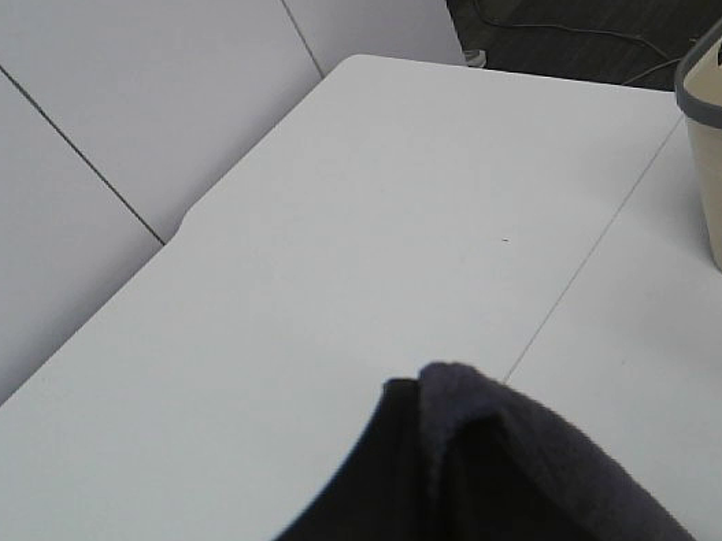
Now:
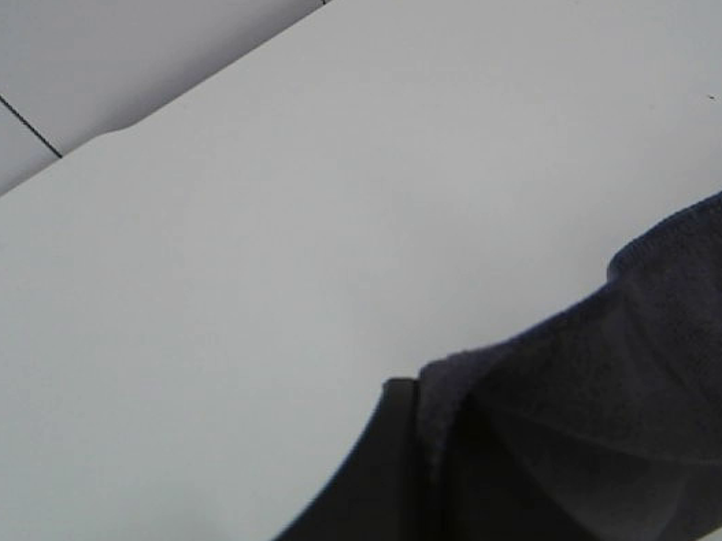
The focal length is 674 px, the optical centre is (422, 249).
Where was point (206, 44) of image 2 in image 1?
[53, 312]
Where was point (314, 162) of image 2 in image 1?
[181, 393]
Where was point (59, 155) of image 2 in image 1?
out of view
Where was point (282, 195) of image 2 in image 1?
[157, 435]
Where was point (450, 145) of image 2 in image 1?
[304, 341]
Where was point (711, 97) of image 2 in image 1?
[504, 242]
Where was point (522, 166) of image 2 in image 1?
[371, 341]
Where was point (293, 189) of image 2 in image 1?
[167, 426]
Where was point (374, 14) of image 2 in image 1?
[210, 242]
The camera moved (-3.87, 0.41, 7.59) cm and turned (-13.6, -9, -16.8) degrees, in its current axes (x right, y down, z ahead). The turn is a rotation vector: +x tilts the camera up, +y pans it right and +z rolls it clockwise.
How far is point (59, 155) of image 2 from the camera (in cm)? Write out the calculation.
Same point in image 1: out of view, so can't triangulate
Depth by eye ≈ 88.4 cm
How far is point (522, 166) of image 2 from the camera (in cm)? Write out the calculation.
Same point in image 1: (371, 341)
Lens distortion: small
Corrected for the turn = (371, 341) rotated by (13.6, 9, 16.8) degrees = (475, 179)
Disparity in x = 475 - 522 = -47 px
Pixels from centre = 475 - 422 = 53 px
Depth = (focal length × move right - pixels from centre × move ahead) / disparity = (674 × (-3.87) - 53 × 7.59) / (-47) = (-2608.38 - 402.27) / (-47) = -3010.65 / (-47) = 64.1 cm
